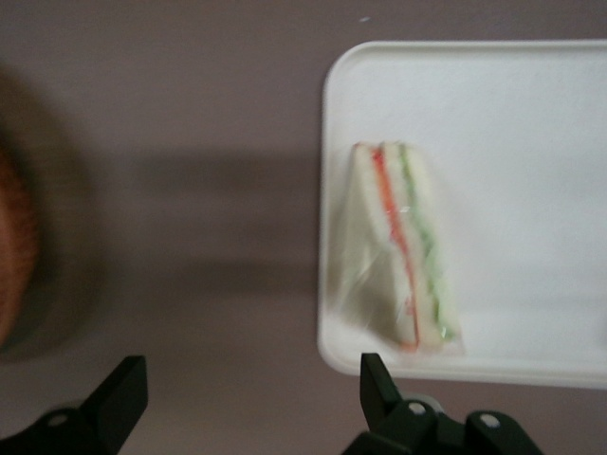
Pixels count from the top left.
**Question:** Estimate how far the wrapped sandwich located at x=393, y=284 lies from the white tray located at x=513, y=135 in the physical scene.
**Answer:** 0.143 meters

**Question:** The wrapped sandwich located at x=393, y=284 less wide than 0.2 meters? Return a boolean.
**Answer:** true

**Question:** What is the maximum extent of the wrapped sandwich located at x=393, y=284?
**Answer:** 0.162 meters

